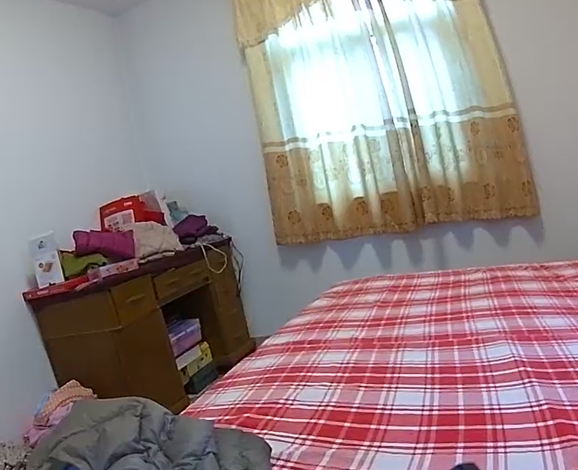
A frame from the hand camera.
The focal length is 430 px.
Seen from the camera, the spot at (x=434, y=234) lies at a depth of 2331 millimeters.
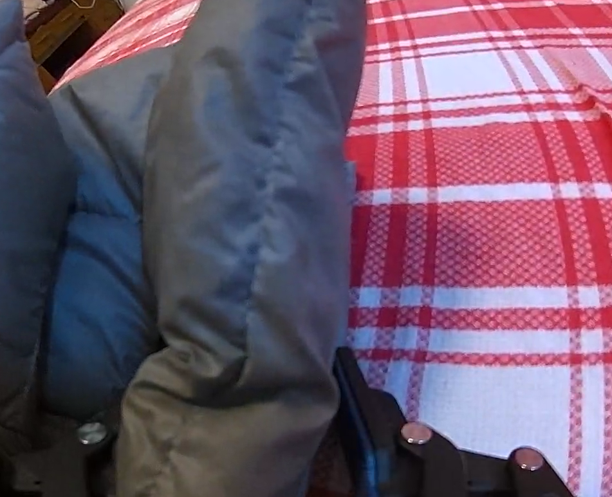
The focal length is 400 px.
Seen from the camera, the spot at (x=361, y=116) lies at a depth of 181 millimeters.
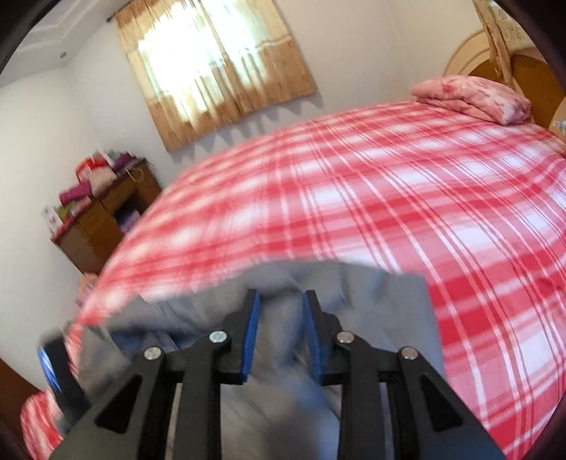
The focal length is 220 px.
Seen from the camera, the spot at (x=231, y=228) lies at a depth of 408 millimeters.
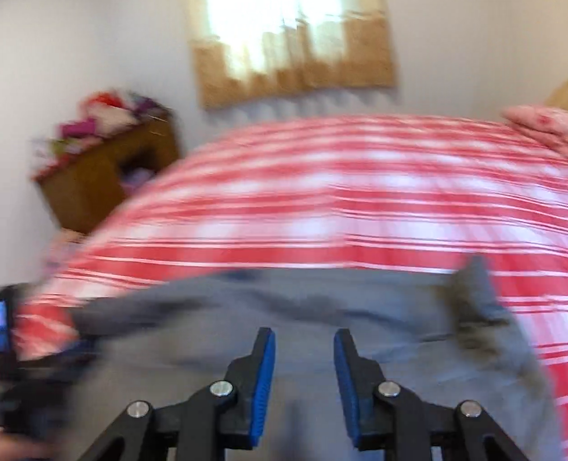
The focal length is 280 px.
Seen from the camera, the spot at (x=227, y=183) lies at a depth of 641 millimeters.
